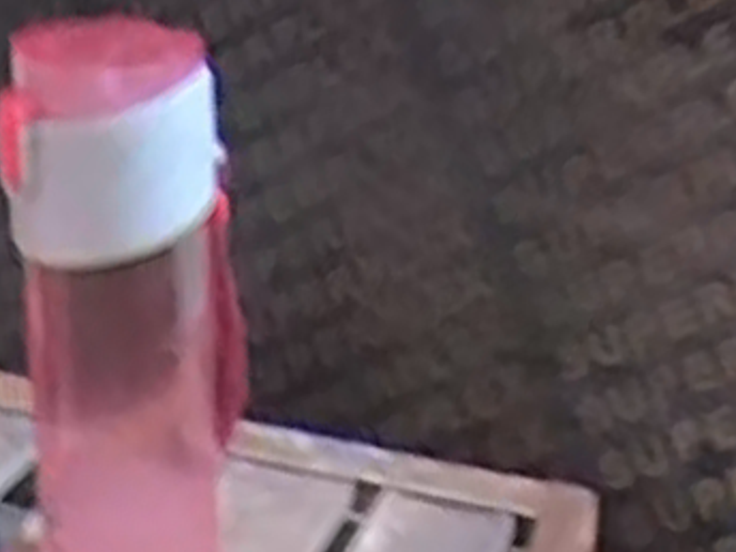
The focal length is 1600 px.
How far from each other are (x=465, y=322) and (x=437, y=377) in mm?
53

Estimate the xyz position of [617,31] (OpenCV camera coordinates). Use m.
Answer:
(0.202, -0.199, 1.306)

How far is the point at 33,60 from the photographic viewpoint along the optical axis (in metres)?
0.548

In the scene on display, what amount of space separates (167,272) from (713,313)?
0.812 m

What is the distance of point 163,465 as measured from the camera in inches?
23.89

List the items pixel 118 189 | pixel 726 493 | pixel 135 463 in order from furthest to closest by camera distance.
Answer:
pixel 726 493
pixel 135 463
pixel 118 189

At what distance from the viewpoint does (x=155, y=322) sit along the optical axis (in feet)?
1.889

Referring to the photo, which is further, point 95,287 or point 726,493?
point 726,493

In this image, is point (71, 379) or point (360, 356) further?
point (360, 356)

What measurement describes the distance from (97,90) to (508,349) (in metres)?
0.812

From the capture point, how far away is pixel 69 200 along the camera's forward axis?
1.780 ft

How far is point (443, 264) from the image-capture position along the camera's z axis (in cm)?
137.0

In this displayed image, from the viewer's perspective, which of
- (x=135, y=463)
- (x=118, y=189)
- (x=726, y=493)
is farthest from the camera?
(x=726, y=493)

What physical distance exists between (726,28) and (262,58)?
438mm

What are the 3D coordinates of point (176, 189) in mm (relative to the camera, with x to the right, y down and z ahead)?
(-68, -31, 562)

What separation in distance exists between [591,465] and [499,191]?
24.5 centimetres

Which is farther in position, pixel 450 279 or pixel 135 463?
pixel 450 279

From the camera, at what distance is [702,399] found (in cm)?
128.4

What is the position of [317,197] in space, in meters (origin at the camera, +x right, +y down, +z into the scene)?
(-0.045, -0.070, 1.426)

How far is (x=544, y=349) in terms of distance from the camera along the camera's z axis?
1.316 m

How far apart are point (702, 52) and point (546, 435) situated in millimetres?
336

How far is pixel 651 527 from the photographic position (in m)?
1.271

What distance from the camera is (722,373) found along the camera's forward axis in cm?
128.2
